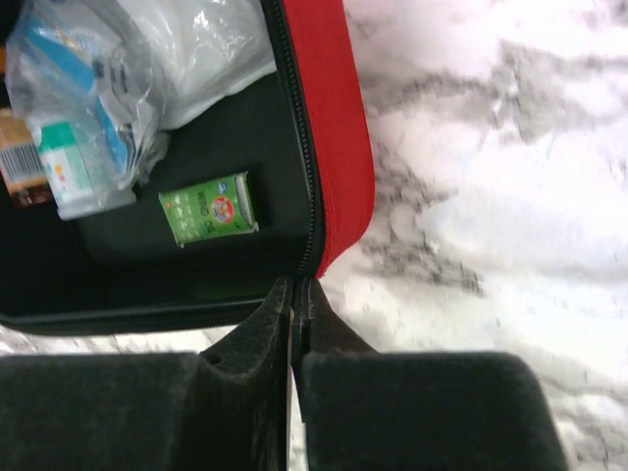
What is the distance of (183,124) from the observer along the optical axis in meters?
0.217

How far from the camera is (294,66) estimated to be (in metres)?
0.127

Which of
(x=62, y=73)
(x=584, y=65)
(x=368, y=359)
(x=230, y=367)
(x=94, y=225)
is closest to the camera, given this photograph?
(x=368, y=359)

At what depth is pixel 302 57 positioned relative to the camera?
0.130m

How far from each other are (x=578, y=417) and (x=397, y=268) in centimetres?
12.4

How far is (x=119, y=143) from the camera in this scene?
8.19 inches

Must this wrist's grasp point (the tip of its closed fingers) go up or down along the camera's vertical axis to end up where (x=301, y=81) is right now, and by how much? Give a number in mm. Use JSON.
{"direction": "up", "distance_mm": 70}

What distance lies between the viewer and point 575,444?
0.688ft

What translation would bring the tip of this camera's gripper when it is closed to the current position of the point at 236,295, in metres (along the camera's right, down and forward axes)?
(-0.030, 0.009, 0.032)

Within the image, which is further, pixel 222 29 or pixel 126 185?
pixel 126 185

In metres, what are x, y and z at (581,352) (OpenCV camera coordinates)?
(0.136, 0.059, 0.196)

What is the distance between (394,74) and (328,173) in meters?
0.089

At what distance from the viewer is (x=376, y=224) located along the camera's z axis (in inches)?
8.56

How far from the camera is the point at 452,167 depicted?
0.195 m

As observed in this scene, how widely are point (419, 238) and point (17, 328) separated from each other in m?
0.239

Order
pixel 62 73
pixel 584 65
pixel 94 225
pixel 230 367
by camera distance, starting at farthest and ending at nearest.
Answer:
pixel 94 225 > pixel 62 73 > pixel 584 65 > pixel 230 367

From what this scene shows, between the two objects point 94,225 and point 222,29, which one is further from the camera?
point 94,225

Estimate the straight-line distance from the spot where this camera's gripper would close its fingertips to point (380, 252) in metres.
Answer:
0.084

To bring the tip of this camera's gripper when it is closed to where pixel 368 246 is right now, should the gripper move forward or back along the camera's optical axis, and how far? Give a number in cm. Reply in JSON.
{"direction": "forward", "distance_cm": 7.3}

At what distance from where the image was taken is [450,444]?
30 mm

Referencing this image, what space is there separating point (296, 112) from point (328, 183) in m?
0.026

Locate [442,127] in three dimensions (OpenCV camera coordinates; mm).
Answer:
(63, -55, 191)

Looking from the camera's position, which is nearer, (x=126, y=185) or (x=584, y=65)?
(x=584, y=65)

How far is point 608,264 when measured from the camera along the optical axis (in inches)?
7.12

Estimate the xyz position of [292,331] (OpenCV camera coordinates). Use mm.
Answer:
(-6, 23, 94)

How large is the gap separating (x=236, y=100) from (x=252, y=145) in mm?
26

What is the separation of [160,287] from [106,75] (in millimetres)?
118
